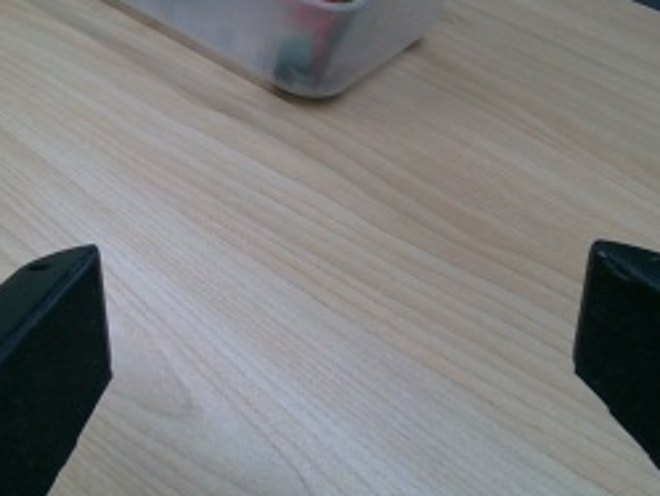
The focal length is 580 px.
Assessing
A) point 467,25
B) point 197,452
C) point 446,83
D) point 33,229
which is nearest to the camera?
point 197,452

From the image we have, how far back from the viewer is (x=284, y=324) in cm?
17.9

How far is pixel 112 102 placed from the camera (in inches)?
9.27

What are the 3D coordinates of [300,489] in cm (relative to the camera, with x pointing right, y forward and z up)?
(-0.8, 14.6, -6.1)

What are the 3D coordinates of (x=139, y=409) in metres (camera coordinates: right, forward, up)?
(-0.050, 0.150, -0.043)

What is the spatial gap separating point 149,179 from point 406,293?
0.334 feet

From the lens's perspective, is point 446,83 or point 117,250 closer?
point 117,250

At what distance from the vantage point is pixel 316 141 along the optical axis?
0.807ft

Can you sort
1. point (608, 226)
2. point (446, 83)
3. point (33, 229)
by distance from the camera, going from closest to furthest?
point (33, 229)
point (608, 226)
point (446, 83)

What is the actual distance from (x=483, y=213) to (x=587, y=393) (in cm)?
8.0

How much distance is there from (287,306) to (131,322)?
4.8 cm

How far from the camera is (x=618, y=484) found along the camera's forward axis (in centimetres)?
16.8

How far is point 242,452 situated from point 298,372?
0.029m

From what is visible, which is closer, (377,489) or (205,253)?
(377,489)

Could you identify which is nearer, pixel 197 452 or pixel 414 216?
pixel 197 452

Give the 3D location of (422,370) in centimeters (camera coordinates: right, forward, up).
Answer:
(2.8, 17.9, -3.7)

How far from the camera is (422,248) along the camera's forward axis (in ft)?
0.709

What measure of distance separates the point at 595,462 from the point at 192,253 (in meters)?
0.137

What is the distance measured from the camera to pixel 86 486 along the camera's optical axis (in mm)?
134

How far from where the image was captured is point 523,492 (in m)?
0.160

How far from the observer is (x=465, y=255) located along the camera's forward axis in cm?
21.8

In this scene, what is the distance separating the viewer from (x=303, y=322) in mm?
181

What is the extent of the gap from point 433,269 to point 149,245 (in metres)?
0.099
